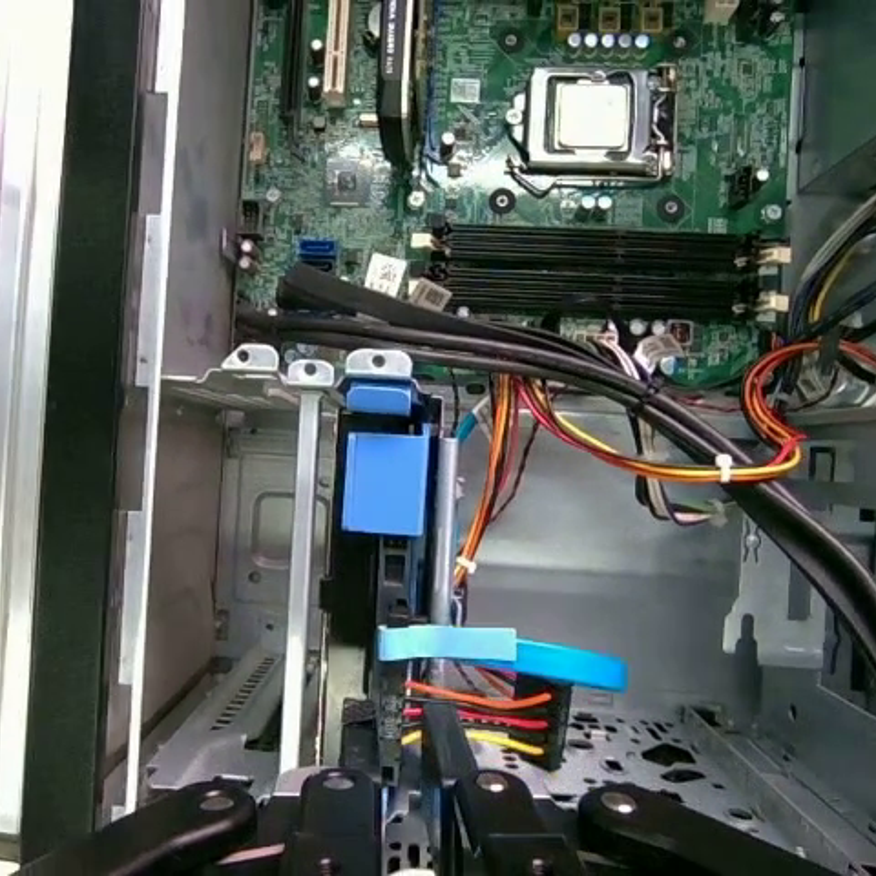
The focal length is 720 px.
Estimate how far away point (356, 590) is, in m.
0.19
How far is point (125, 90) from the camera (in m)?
0.18
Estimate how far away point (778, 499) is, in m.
0.23
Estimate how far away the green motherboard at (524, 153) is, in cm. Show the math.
Actual size: about 24.5 cm
Endpoints: (247, 153), (787, 153)
Apparent size = 787 - 247 = 540 px
Distance = focal length * actual size / apparent size = 720 * 24.5 / 540 = 32.7 cm
